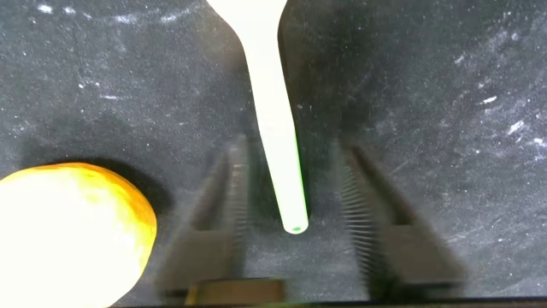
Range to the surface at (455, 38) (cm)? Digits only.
10.3

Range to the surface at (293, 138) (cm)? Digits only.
12.2

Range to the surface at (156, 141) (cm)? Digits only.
12.5

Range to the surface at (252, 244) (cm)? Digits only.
17.7

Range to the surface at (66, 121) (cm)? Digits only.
11.5

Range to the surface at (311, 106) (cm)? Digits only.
11.8

